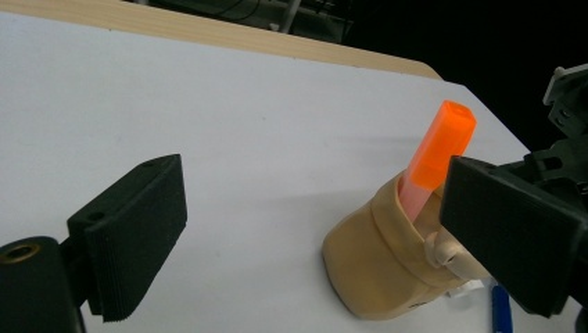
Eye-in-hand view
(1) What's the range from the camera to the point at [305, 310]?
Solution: about 18.5 cm
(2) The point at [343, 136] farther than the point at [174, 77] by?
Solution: about 4.5 cm
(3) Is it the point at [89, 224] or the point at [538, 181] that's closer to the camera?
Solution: the point at [89, 224]
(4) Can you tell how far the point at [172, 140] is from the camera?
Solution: about 22.5 cm
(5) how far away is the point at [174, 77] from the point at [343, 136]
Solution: about 17.3 cm
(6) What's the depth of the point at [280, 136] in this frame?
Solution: about 27.6 cm
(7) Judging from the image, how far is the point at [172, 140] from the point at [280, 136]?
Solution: about 9.4 cm
